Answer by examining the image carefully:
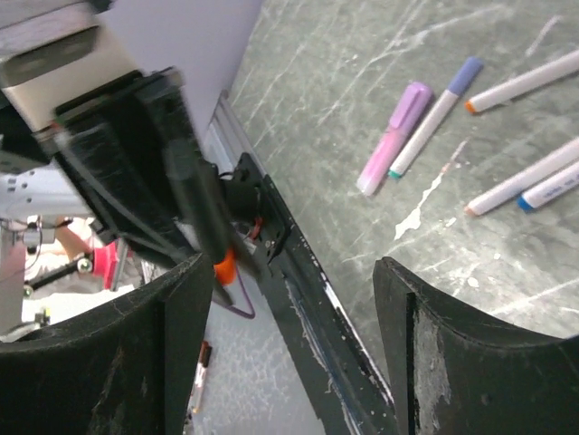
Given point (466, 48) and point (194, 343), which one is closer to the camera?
point (194, 343)

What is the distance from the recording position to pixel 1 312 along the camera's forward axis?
0.942 metres

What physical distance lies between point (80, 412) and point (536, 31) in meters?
0.345

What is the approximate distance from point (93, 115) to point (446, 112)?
27.3cm

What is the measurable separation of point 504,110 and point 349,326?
10.07 inches

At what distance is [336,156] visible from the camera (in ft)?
1.513

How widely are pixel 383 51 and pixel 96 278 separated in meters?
1.455

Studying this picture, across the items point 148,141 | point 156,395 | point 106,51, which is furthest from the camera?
point 148,141

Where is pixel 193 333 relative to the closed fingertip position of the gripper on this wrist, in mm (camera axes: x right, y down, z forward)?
(-30, 16, -34)

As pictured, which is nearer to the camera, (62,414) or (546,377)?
(546,377)

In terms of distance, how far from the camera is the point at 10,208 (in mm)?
482

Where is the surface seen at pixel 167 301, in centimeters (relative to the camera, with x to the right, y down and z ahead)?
(-3.1, 2.1, 10.2)

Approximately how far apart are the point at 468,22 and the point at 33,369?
0.379m

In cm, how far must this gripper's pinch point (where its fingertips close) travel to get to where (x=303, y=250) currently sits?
35.4

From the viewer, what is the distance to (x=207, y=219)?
18.0cm

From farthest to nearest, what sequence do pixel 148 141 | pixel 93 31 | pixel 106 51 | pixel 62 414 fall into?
pixel 148 141 → pixel 106 51 → pixel 93 31 → pixel 62 414

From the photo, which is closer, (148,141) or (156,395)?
(156,395)

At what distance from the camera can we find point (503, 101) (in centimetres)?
29.2

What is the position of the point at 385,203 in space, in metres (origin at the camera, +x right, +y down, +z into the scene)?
(0.097, -0.014, 0.389)

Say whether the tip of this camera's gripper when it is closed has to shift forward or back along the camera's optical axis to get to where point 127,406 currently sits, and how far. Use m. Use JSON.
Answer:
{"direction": "back", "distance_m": 0.073}

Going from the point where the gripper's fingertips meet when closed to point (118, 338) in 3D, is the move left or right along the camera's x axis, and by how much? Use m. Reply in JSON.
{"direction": "left", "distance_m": 0.035}

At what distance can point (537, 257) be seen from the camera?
0.262 meters

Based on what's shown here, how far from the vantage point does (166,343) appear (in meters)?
0.096

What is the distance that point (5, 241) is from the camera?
0.936 meters

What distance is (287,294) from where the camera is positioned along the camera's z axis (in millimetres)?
515

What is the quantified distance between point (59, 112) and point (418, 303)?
19.0 cm

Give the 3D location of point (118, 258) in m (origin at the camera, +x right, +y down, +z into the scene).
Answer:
(-0.622, 0.151, 1.464)
